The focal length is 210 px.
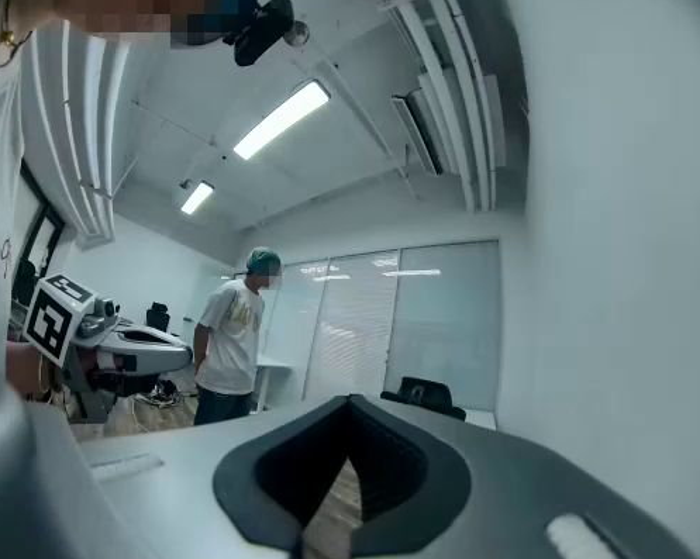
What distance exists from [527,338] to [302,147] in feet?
11.677

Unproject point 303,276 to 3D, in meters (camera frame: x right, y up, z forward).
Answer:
(-0.800, 0.054, 3.623)

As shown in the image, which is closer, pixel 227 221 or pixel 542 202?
pixel 542 202

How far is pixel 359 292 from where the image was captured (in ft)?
9.385

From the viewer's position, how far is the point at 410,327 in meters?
2.305

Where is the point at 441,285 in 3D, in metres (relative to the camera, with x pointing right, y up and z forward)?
(1.030, -0.054, 2.283)

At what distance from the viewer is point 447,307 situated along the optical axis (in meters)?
2.154

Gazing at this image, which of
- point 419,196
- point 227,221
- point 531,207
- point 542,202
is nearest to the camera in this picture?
point 542,202

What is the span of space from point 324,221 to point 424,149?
2241mm

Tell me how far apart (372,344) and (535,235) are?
2.080m

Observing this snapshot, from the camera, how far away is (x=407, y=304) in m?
2.421

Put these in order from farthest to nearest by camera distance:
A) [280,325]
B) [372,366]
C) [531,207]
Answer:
[280,325] → [372,366] → [531,207]

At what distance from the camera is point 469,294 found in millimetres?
2069

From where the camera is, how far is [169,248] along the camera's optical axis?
3880mm

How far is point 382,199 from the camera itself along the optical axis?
3234 mm

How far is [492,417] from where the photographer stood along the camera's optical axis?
4.673ft

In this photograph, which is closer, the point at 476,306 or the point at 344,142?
the point at 476,306

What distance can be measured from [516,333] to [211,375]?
246.2cm

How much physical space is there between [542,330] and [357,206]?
3.059 metres

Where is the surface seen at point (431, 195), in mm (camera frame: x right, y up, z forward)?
(1124, 1186, 2769)

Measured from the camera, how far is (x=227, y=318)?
3.758 feet

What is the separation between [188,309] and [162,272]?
99.6cm
